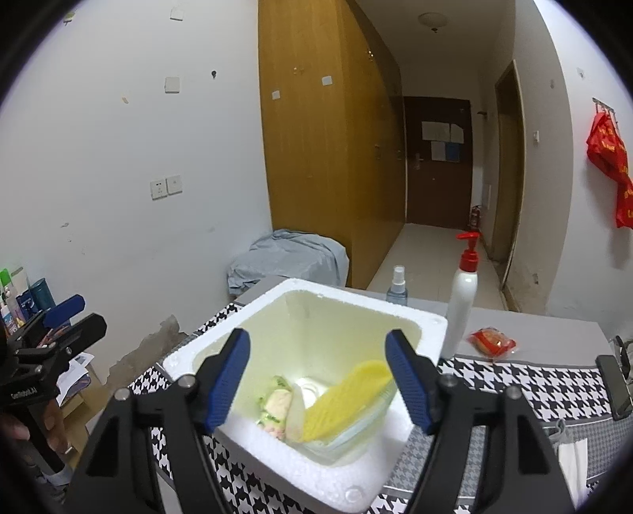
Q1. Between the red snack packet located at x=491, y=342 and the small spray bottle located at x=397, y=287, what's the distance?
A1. 0.198 m

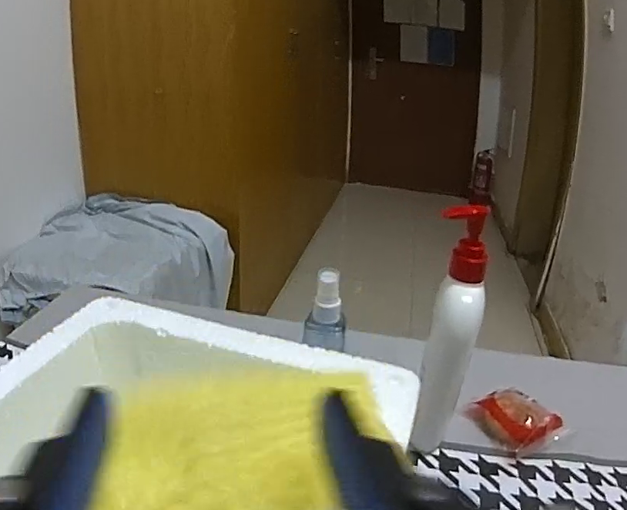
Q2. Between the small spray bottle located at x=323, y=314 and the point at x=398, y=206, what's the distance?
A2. 3.140 m

